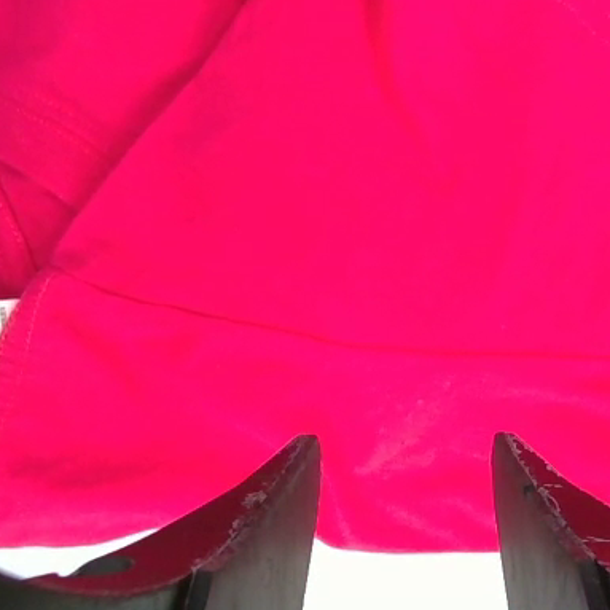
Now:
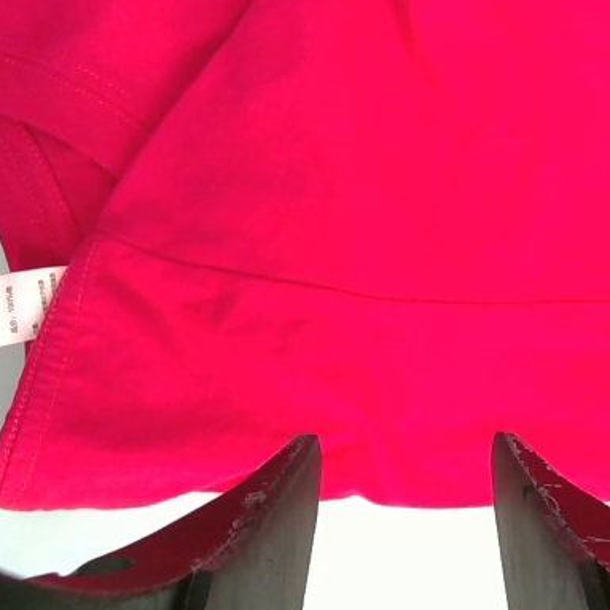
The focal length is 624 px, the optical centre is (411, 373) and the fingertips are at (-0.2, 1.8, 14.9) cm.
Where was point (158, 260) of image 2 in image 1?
[114, 297]
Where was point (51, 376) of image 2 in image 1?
out of view
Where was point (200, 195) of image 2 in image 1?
[161, 231]
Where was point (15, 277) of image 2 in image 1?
out of view
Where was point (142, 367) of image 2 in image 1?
[93, 406]
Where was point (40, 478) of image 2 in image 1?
out of view
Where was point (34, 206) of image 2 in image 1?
out of view
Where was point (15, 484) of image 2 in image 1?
out of view
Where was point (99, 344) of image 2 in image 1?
[49, 383]
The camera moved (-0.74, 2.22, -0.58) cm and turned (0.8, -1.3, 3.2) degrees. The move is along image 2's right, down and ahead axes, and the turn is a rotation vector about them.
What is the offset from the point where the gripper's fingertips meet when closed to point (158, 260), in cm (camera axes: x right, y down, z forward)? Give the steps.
Same point in image 1: (114, 297)
Lens distortion: small
Without the rotation = (114, 297) rotated by (-0.8, 1.3, -3.2) degrees = (128, 323)
Shift in y = 323 - 260 = 63 px
Pixels from centre = 323 - 373 = -50 px
Depth = (focal length * move down - pixels from centre * move ahead) / shift = (624 * 2.22 - (-50) * (-0.58)) / 63 = (1385.28 - 29) / 63 = 1356.28 / 63 = 21.5 cm
Right of the camera = (x - centre x) * depth / focal length = (158 - 411) * 21.5 / 624 = -8.7 cm
Down from the camera = (y - centre y) * depth / focal length = (260 - 373) * 21.5 / 624 = -3.9 cm
Offset = (right, down, depth) - fingertips = (-8.7, -3.9, 21.5) - (-0.2, 1.8, 14.9) = (-8.5, -5.7, 6.6) cm
Between the fingers? no
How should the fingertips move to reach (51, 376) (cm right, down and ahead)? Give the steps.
Same point in image 1: out of view, so can't triangulate
Estimated depth ~ 20.4 cm
Right of the camera = (x - centre x) * depth / focal length = (51 - 411) * 20.4 / 624 = -11.8 cm
Down from the camera = (y - centre y) * depth / focal length = (376 - 373) * 20.4 / 624 = 0.1 cm
Offset = (right, down, depth) - fingertips = (-11.8, 0.1, 20.4) - (-0.2, 1.8, 14.9) = (-11.6, -1.7, 5.5) cm
Between the fingers? no
